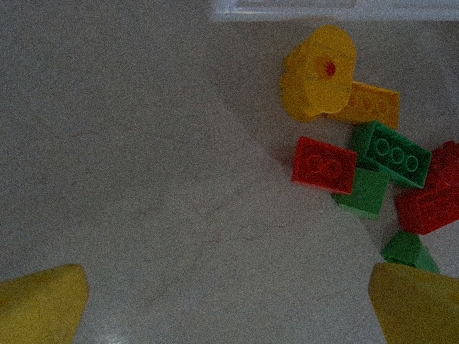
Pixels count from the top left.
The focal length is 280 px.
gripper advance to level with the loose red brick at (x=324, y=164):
11.6 cm
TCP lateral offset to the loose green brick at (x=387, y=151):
12.5 cm right
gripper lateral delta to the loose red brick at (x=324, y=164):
7.1 cm right
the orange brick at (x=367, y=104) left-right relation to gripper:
Right
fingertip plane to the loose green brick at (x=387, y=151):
13.3 cm
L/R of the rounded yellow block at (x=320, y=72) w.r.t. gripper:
Right
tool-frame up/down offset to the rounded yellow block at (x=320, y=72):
5.0 cm up
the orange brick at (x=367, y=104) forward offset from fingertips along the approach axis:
16.4 cm
